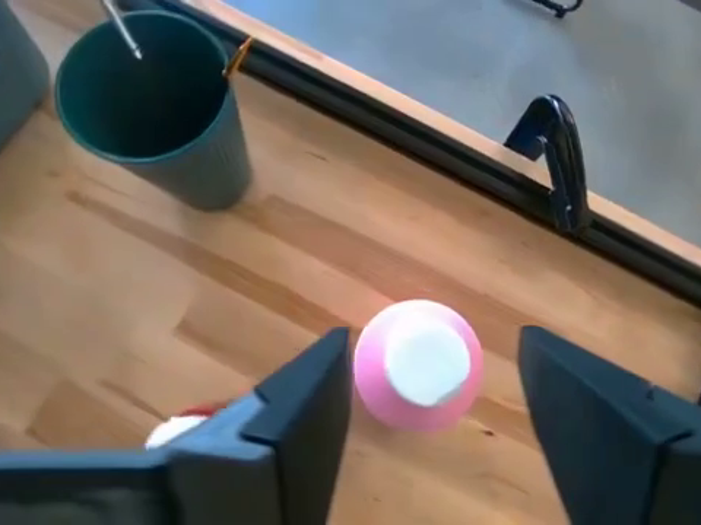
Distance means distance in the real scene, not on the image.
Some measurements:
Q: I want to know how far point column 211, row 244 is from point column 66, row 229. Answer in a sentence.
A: In the real scene, point column 211, row 244 and point column 66, row 229 are separated by 9.5 cm, point to point.
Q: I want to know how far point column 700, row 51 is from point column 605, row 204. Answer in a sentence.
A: In the real scene, point column 700, row 51 and point column 605, row 204 are separated by 148.3 cm, point to point.
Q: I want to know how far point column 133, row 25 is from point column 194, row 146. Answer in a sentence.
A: In the real scene, point column 133, row 25 and point column 194, row 146 are separated by 7.3 cm, point to point.
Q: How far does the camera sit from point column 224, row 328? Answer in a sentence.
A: In camera coordinates, point column 224, row 328 has a depth of 31.5 cm.
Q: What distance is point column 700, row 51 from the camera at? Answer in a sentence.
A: The distance between the camera and point column 700, row 51 comes out to 133.7 cm.
